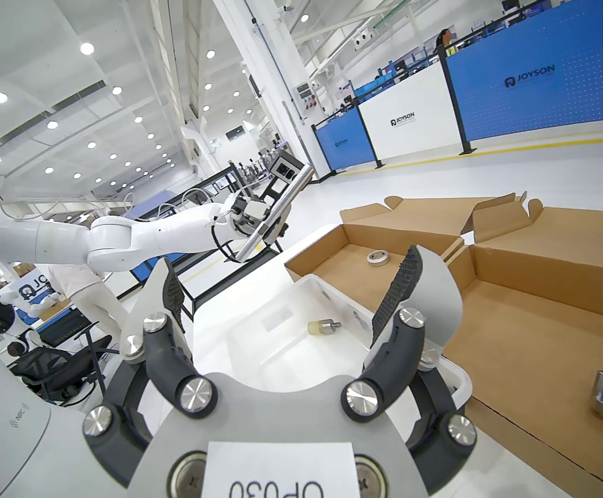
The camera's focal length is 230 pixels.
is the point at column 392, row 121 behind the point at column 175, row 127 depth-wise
No

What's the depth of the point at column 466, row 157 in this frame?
2.36 m

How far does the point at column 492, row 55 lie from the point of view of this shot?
1.82 m

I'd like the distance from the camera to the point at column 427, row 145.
2.79 m

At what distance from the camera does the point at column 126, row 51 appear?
3.56 m

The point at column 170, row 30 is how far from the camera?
3.26 m

